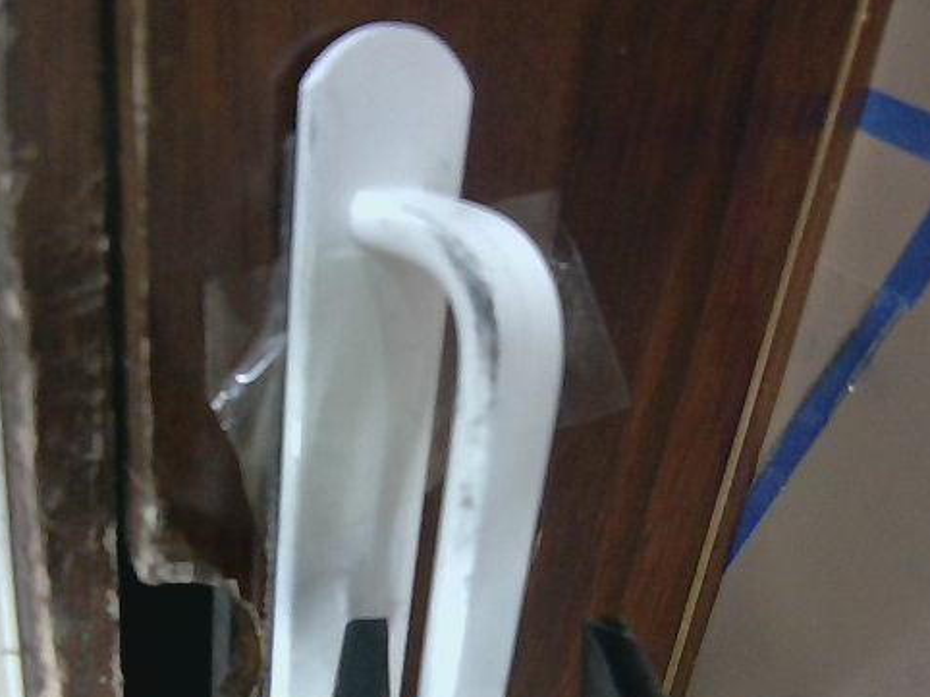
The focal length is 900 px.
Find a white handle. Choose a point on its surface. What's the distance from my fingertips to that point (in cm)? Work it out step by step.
Where the fingertips would meet: pixel (485, 664), depth ≈ 15.9 cm
White handle: pixel (386, 95), depth ≈ 12.1 cm
Forward = object depth - fingertip depth = 12.1 - 15.9 = -3.8 cm
Right of the fingertips ≈ -1.6 cm
Down from the fingertips ≈ -8.6 cm
Straight-line distance = √(forward² + right² + down²) = √((-3.8)² + (-1.6)² + (-8.6)²) = 9.5 cm
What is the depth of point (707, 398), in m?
0.233
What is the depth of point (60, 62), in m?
0.101
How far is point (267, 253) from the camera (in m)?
0.125
